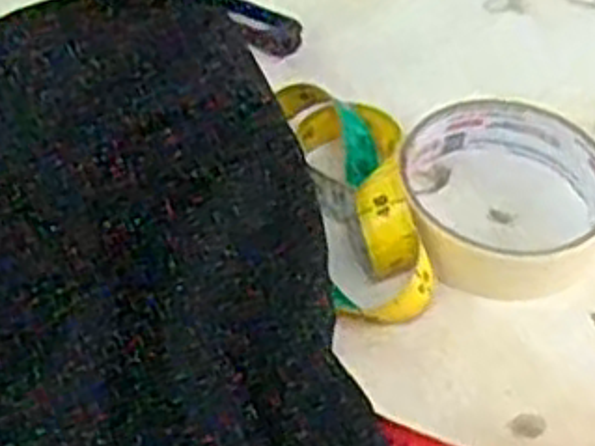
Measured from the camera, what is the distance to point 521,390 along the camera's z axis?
38.6 centimetres

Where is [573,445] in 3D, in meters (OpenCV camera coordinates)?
(0.092, 0.074, 0.371)

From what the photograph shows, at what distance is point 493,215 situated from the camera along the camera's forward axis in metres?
0.441

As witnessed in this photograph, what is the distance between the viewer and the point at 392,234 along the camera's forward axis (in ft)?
1.297

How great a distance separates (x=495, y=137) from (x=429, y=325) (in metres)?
0.096

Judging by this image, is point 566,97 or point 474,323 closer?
point 474,323

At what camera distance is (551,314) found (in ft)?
1.343

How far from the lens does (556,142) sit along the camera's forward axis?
0.449 meters

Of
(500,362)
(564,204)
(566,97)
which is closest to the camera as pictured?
(500,362)

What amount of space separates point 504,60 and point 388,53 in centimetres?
5.1

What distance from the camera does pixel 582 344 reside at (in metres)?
0.400

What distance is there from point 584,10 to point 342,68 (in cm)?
12.3

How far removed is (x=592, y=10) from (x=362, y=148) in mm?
164

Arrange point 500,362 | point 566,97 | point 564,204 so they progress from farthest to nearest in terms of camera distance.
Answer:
point 566,97 > point 564,204 > point 500,362

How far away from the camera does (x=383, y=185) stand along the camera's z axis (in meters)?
0.399

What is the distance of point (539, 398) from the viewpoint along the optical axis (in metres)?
0.384

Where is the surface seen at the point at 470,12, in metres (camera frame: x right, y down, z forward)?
(0.080, -0.097, 0.524)

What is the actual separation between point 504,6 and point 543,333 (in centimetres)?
18.6

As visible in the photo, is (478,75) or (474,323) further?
(478,75)

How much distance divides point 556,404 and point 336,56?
191mm

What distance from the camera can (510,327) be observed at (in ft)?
1.332

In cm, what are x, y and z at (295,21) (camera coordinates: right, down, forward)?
(-0.1, -9.0, 50.7)
